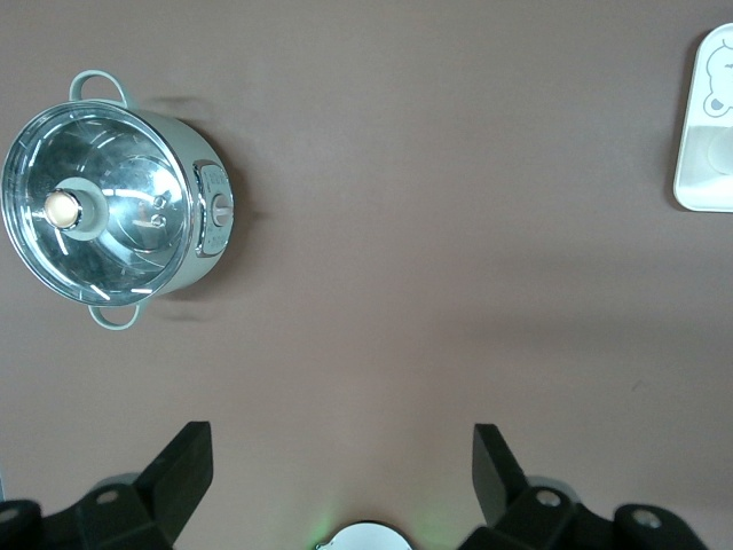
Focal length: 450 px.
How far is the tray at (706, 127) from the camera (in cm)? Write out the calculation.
Physical size ≈ 20.7 cm
Opposite edges: (702, 40), (702, 211)
Apparent size = 211 − 40 = 171 px
Distance = focal length × physical size / apparent size = 450 × 20.7 / 171 = 54.5 cm
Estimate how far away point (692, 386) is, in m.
0.619
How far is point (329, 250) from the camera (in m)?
0.640
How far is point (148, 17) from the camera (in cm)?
60.4
